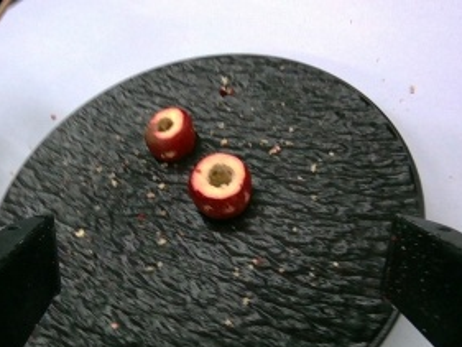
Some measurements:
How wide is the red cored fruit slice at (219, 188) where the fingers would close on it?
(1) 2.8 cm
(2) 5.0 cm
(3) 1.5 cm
1
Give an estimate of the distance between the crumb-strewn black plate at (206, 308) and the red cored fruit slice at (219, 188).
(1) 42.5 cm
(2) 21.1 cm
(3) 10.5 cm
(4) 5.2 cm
4
